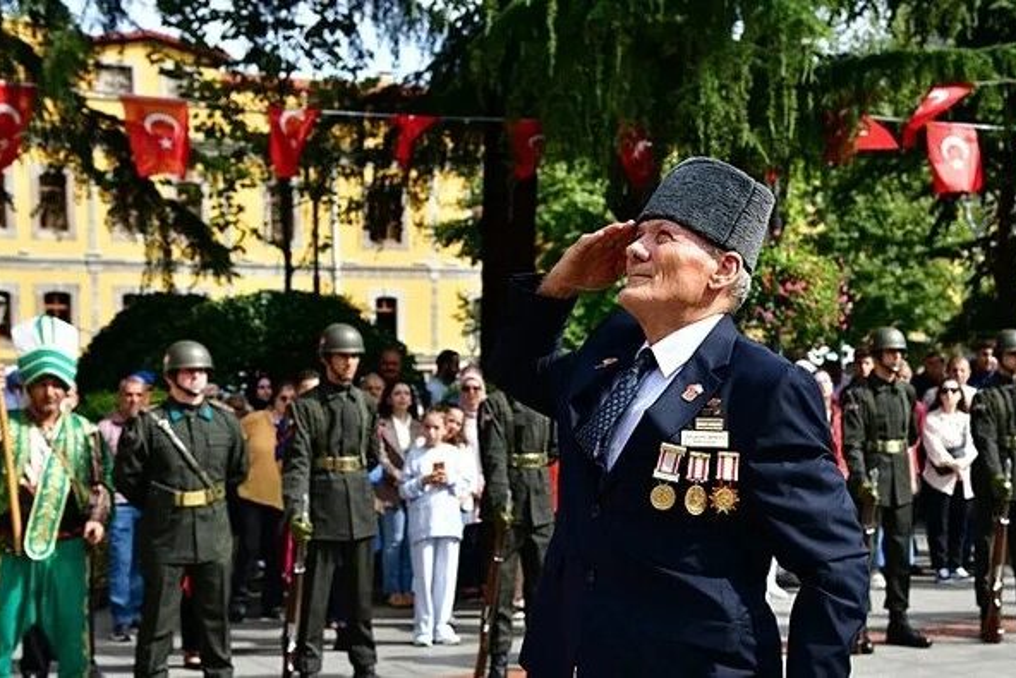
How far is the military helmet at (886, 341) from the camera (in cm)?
1109.4
